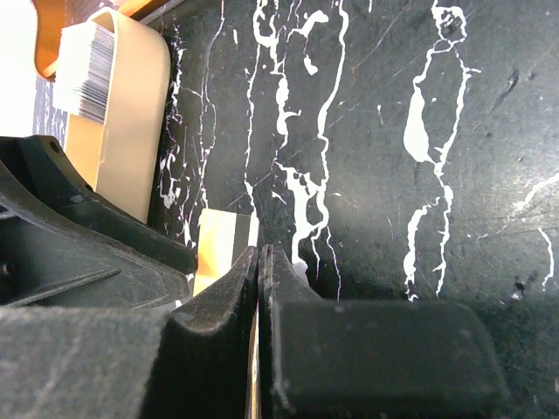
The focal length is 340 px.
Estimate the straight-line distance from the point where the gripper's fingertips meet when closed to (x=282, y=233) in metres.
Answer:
0.020

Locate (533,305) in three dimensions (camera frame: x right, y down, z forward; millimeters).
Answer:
(71, 26, 95)

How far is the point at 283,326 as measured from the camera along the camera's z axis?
4.0 centimetres

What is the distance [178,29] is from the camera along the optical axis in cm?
25.4

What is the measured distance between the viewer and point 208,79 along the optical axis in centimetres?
22.1

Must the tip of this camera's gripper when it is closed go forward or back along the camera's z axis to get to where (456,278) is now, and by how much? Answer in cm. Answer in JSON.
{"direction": "back", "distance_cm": 4.0}

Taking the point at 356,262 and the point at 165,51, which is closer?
the point at 356,262

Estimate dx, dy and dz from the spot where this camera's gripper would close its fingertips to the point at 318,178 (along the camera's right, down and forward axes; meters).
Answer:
(0.025, -0.032, 0.003)

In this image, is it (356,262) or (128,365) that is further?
(356,262)

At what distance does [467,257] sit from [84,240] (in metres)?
0.159

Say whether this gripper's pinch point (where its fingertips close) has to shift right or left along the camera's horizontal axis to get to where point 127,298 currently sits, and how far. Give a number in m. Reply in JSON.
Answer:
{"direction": "left", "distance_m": 0.068}

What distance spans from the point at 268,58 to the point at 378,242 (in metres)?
0.114

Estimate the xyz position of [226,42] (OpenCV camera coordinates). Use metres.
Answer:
(-0.033, -0.104, 0.209)

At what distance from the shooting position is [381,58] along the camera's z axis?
13.3cm

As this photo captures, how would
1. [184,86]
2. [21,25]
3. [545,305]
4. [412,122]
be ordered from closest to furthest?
[545,305] < [412,122] < [184,86] < [21,25]

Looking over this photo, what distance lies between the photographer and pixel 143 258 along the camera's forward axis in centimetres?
17.0

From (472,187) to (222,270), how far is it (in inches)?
5.38

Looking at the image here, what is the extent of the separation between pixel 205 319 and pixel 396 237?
0.264ft

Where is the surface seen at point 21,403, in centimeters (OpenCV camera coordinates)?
(-2.1, 1.6, 2.8)

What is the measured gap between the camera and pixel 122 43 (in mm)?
223

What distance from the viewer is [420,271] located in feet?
0.387

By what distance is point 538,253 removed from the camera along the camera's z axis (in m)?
0.095

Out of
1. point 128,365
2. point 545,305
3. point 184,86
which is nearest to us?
point 128,365

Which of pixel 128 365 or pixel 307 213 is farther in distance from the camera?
pixel 307 213

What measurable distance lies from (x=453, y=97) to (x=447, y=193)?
0.105 feet

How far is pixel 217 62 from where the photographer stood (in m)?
0.214

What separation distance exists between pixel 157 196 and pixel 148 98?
7.2 centimetres
